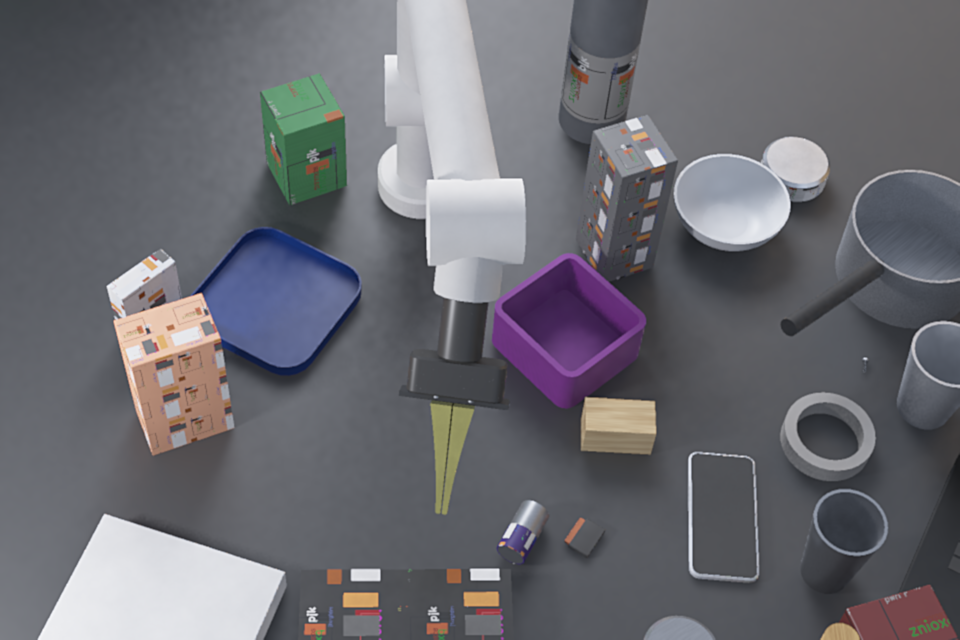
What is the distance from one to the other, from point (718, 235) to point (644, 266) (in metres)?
0.111

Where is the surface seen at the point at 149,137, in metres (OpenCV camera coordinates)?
(-0.420, -0.232, 1.953)

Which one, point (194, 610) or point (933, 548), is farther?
point (933, 548)

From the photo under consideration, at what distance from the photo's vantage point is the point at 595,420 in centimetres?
169.0

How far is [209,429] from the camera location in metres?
1.694

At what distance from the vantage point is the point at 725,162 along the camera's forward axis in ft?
6.318

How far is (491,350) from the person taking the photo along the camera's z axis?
1791 mm

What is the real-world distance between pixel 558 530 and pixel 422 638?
0.202 m

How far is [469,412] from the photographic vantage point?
58.56 inches

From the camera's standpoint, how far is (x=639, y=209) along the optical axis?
69.18 inches

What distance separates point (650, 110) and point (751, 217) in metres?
0.213

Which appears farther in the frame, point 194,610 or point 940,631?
point 194,610

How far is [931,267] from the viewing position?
1.889 m

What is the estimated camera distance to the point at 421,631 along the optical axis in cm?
155.6

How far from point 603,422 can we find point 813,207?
1.501 ft

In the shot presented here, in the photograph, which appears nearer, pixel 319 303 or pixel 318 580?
pixel 318 580

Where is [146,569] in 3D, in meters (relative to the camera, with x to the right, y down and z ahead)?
(-0.341, 0.255, 1.573)
